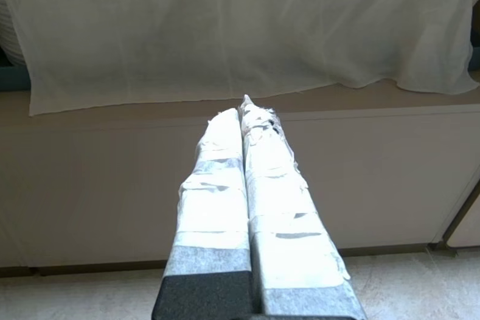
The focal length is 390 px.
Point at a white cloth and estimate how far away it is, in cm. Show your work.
Location: (173, 9)
Edges: (11, 16), (470, 16)
Size in the image = 470 - 11 = 459 px
True size: about 63.7 cm
Distance from the camera = focal length * true size / size in the image = 390 * 63.7 / 459 = 54.1 cm
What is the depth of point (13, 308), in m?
0.766
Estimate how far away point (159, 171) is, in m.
0.624
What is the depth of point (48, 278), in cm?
80.7
